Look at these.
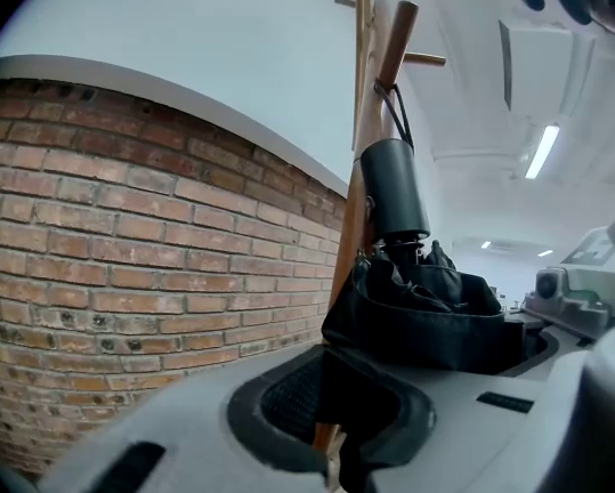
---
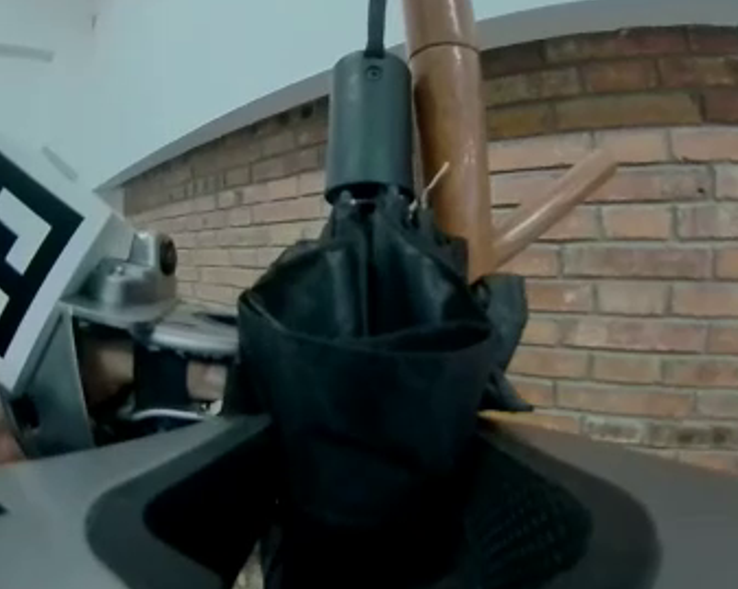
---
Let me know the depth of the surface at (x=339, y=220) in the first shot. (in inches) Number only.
31.9
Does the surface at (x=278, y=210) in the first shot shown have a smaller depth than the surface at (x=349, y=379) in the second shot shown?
No.
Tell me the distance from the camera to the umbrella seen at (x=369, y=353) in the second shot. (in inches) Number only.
3.0
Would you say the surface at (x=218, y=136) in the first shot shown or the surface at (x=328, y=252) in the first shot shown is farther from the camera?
surface at (x=328, y=252) in the first shot shown
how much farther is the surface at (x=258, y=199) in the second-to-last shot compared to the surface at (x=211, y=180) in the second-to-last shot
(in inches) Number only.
3.9
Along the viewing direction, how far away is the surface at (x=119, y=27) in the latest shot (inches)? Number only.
35.4
